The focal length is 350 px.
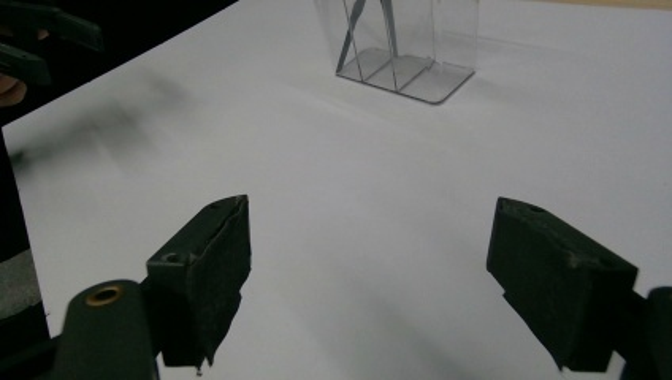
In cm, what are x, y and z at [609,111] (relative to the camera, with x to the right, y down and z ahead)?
(18.2, -5.3, 22.6)

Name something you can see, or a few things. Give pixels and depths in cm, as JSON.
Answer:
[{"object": "box", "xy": [406, 43], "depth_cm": 25.4}]

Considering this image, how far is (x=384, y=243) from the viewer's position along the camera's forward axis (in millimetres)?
203

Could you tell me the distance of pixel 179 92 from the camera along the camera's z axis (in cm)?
41.7

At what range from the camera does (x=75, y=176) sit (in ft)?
1.141

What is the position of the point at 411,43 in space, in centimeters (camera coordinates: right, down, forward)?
(5.6, -10.8, 25.1)

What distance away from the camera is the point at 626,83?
239 millimetres

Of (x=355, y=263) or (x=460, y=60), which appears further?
(x=460, y=60)

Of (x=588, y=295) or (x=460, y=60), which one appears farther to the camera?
(x=460, y=60)

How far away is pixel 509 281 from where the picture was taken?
0.288 feet

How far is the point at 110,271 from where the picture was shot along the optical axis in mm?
246

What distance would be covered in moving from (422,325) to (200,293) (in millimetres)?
129

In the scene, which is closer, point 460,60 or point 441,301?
point 441,301

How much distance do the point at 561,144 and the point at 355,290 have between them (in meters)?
0.160

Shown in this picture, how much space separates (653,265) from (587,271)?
13.9 cm

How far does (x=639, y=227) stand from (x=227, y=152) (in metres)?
0.287

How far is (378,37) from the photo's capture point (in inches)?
10.69

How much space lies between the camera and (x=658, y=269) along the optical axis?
157mm
